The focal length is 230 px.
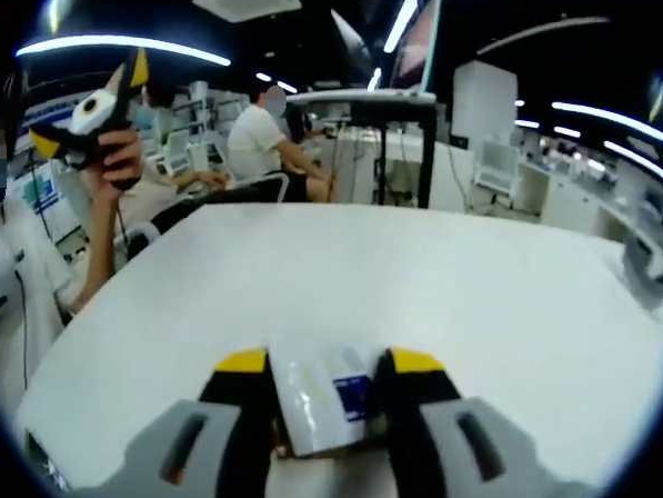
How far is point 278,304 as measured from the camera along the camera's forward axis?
0.513 ft

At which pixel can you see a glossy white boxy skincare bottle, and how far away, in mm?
(321, 404), 89 mm

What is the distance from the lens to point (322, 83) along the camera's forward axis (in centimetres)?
481.2

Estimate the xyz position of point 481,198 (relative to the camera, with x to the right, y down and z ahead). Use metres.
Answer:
(1.682, -0.569, 2.183)

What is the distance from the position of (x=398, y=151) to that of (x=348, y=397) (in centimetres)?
158.5

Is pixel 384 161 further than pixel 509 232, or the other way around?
pixel 384 161

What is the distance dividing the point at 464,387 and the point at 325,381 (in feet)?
0.248

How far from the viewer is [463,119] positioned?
3402mm

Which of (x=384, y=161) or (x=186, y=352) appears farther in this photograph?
(x=384, y=161)

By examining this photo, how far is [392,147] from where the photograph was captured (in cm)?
142.7

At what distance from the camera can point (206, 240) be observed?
0.237 meters

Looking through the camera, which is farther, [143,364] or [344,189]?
[344,189]

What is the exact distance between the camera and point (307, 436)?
0.075 metres

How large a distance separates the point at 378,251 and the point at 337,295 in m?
0.071

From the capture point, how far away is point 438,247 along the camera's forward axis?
22.3 cm

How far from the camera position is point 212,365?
0.109 metres

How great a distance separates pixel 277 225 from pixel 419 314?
7.39 inches

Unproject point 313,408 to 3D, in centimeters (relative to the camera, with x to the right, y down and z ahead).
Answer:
(-0.8, 7.2, 8.7)
